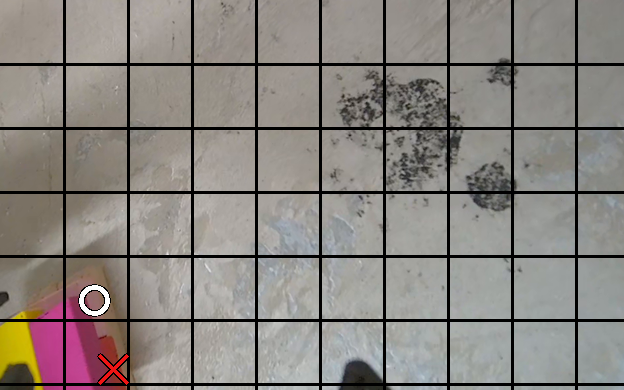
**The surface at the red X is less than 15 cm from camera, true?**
No.

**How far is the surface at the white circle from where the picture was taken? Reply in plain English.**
The distance from the camera to the surface at the white circle is 23.1 cm.

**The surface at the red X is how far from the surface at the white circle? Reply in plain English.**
The distance separating the surface at the white circle and the surface at the red X is roughly 3.5 cm.

